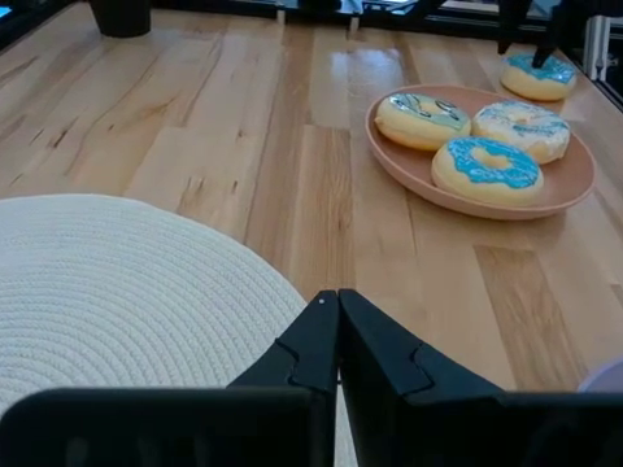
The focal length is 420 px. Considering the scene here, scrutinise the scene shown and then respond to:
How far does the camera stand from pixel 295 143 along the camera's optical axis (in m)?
0.385

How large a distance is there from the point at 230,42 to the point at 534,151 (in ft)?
1.291

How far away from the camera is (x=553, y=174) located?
1.177 ft

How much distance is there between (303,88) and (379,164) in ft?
0.500

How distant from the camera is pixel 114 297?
243mm

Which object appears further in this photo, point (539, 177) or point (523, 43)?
point (523, 43)

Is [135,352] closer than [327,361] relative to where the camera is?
No

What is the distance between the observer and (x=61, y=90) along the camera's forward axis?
42.0 cm

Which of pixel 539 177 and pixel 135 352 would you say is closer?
pixel 135 352

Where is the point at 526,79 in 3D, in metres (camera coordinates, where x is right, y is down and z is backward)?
(0.237, -0.170, -0.468)

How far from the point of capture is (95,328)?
0.227 m

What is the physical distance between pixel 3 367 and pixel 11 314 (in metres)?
0.034

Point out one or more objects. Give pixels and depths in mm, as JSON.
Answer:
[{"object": "blue donut", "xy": [537, 75], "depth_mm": 465}]

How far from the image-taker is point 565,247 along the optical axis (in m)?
0.316

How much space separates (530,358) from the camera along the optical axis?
9.56 inches

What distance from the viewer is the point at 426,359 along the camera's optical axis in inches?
2.69

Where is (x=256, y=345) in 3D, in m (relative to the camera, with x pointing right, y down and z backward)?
(-0.030, 0.061, -0.229)

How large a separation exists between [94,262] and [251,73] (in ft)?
1.014
